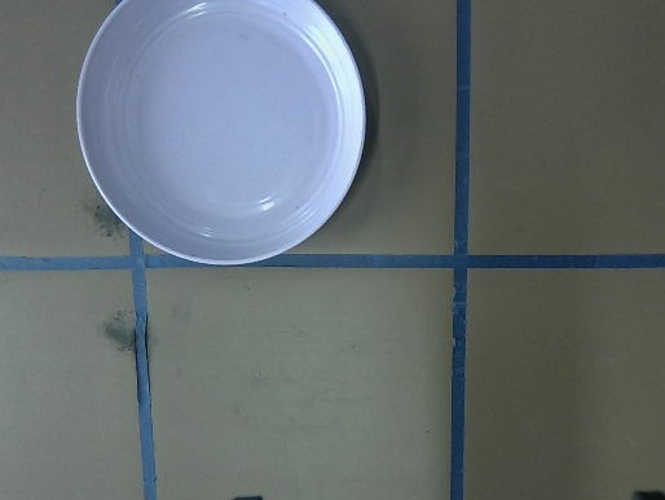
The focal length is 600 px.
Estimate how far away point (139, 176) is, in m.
0.43
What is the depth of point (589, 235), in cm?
42.7
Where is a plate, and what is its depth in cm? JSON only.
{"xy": [221, 100], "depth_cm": 42.5}
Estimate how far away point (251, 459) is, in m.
0.46
